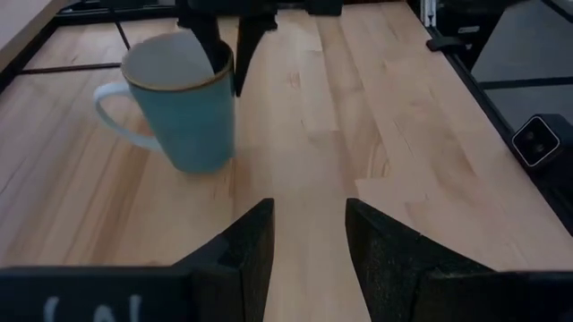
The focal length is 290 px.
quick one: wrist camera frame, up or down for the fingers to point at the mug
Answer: It's up.
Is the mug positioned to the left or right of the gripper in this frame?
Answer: Left, judging by the image.
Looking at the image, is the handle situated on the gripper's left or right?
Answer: I'd say left.
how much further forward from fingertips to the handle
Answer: 9.4 inches or so.
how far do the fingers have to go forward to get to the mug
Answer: 5.4 inches more.
